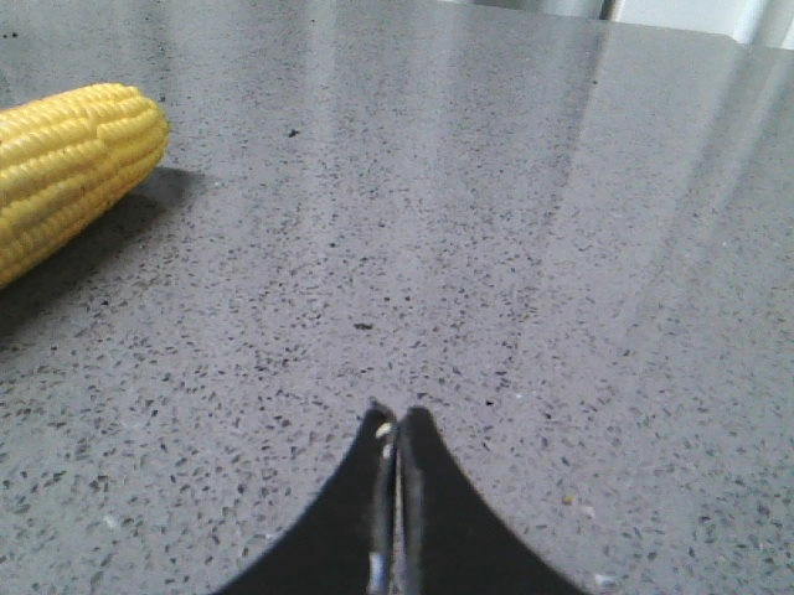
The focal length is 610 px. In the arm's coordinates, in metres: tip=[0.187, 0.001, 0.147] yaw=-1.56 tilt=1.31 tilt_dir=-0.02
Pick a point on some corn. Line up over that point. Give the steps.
Corn: pixel (68, 167)
Where the gripper would land: (389, 563)
Error right in the picture ~ -0.108 m
Error up in the picture ~ 0.109 m
Picture right, in the arm's axes = (cos(yaw), sin(yaw)) = (cos(-1.56), sin(-1.56)) = (0.011, -1.000)
Picture up, in the arm's axes = (-sin(yaw), cos(yaw)) = (1.000, 0.011)
Move = error right * picture right + error up * picture up = -0.108 * (0.011, -1.000) + 0.109 * (1.000, 0.011) = (0.108, 0.109) m
New position = tip + move = (0.187, 0.001) + (0.108, 0.109) = (0.295, 0.110) m
Distance to move = sqrt(0.108**2 + 0.109**2) = 0.153 m
Lined up before the move (within 0.02 m)? 0.153 >= 0.02, so no
